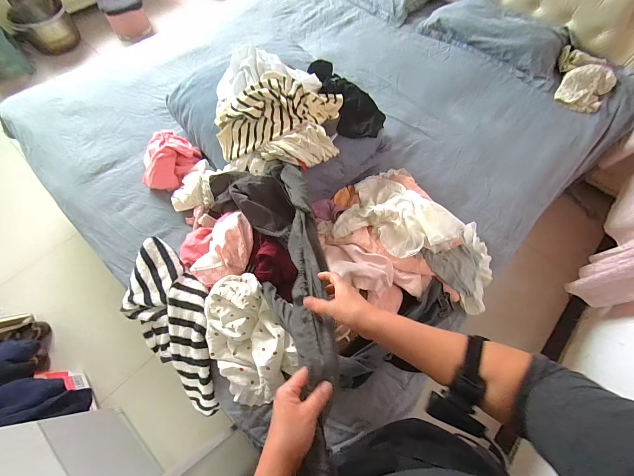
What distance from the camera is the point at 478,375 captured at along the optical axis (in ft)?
1.177

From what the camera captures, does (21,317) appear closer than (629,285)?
No

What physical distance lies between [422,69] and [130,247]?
1.481 metres

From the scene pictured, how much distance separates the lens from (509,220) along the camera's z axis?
3.553ft

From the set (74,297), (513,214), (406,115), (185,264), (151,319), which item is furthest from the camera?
(74,297)

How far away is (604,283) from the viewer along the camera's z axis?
3.460 feet

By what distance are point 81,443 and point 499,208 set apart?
1740 mm

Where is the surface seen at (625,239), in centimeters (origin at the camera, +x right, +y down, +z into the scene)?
(132.1, 0.5, 124.1)

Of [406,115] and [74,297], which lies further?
[74,297]

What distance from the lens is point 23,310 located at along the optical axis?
1405mm

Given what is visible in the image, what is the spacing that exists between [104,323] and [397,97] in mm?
1746

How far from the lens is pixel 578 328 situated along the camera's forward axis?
127.6cm

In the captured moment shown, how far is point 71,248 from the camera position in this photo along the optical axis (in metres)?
1.495

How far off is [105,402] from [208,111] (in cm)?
127.3

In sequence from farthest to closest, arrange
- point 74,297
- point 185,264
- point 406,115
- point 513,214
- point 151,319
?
1. point 74,297
2. point 406,115
3. point 513,214
4. point 185,264
5. point 151,319

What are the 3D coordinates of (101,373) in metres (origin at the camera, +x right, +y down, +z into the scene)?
(-0.963, 0.606, 1.294)

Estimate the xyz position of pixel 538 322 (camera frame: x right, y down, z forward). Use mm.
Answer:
(1189, 454, 1561)

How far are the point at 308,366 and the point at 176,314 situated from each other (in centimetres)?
55.5

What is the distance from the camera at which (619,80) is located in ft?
4.489

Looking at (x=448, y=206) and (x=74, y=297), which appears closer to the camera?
(x=448, y=206)

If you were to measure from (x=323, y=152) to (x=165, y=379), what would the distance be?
1310 mm

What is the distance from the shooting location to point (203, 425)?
1.448 meters

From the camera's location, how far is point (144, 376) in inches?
53.05
